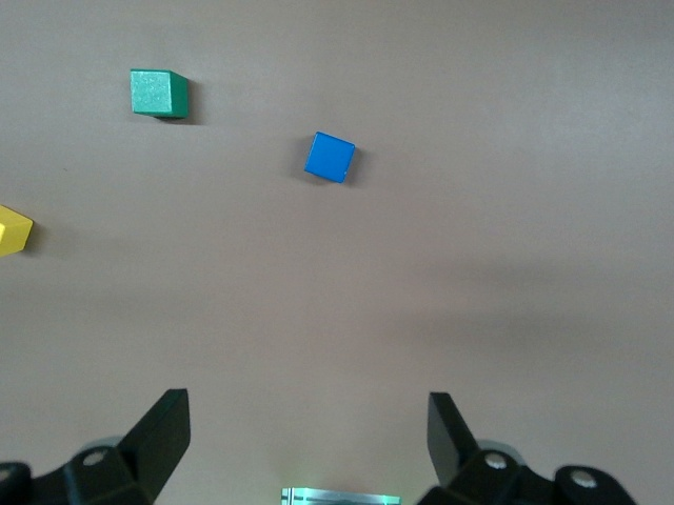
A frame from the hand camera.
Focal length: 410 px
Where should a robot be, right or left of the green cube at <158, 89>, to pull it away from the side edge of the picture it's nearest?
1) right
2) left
1
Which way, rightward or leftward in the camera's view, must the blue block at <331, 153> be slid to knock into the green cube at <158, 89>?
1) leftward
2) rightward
1
